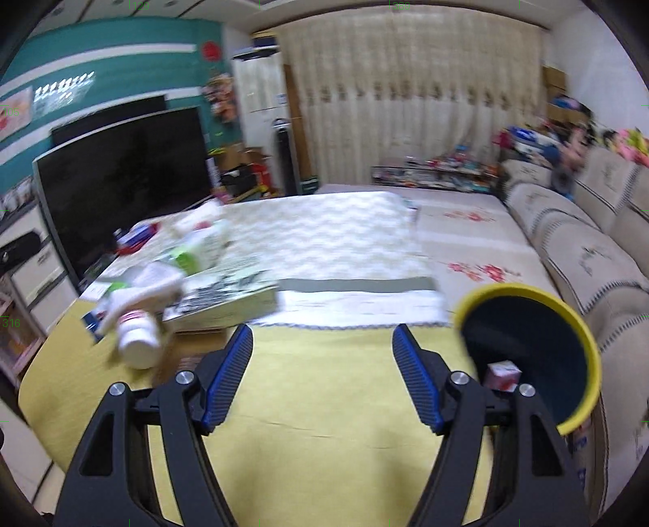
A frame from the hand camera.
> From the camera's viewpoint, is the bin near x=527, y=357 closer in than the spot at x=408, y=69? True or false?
true
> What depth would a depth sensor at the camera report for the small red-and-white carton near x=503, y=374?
approx. 28.8 cm
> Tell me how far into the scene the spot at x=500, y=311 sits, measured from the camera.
approx. 28.7 cm
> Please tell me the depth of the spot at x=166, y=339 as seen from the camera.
approx. 20.1 cm
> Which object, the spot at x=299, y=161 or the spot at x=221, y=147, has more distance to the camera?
the spot at x=299, y=161
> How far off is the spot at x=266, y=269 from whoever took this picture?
approx. 25.4 cm
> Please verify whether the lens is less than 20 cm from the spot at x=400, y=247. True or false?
false
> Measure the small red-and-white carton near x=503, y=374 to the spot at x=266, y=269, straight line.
approx. 38.3 cm
